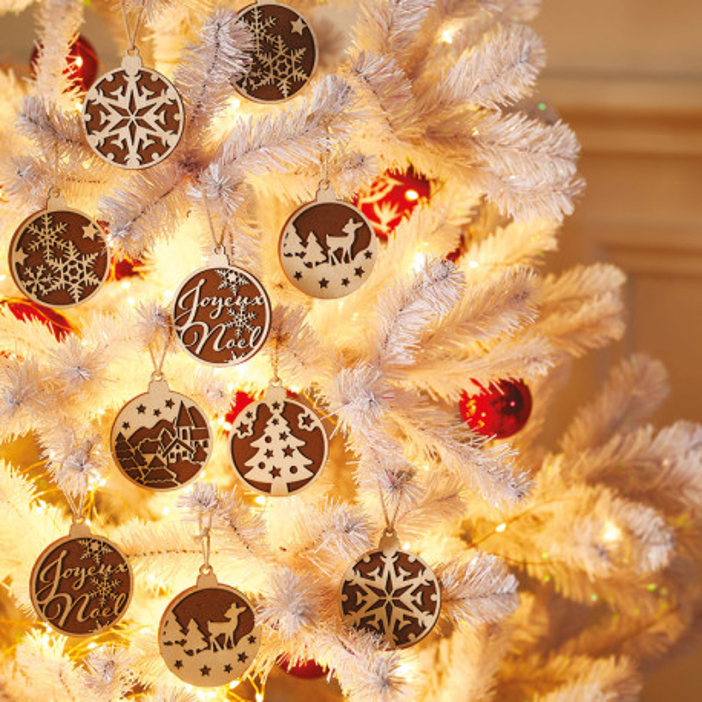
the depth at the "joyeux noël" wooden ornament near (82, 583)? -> Estimated at 39.5 in.
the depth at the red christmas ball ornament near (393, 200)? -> Estimated at 47.4 in.
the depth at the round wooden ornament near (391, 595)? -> Estimated at 40.4 in.
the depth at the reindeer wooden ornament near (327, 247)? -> Estimated at 39.8 in.
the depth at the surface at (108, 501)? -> Estimated at 49.6 in.
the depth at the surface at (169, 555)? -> Estimated at 41.1 in.
